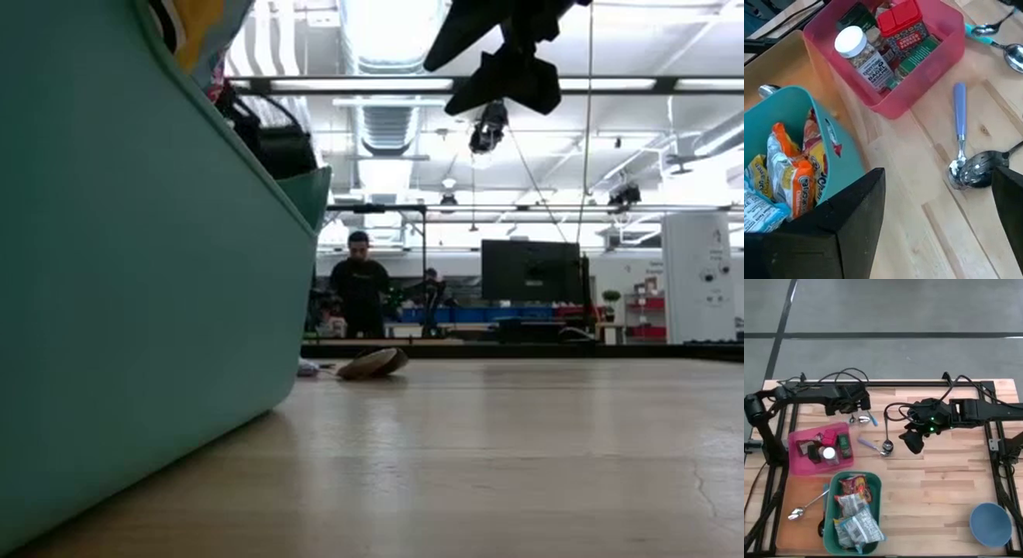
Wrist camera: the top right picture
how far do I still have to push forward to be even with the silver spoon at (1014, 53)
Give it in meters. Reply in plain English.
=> For the fingertips to be even with the silver spoon at (1014, 53), the arm must advance 0.295 m.
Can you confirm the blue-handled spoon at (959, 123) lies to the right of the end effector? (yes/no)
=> yes
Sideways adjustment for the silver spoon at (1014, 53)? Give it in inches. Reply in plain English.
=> Taken left-right from the claw, the silver spoon at (1014, 53) is located 5.0 in right.
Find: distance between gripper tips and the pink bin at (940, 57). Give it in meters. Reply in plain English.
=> The distance separating the pink bin at (940, 57) from the fingertips is 0.289 m.
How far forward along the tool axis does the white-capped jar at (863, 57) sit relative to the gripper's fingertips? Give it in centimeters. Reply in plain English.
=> Counting only the direction the gripper points, the white-capped jar at (863, 57) is ahead of the jaw tips by 27.7 cm.
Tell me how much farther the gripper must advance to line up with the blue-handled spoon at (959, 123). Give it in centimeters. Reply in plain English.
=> Ignoring sideways offset, the blue-handled spoon at (959, 123) is ahead of the fingertips along the gripper's axis by 25.0 cm.
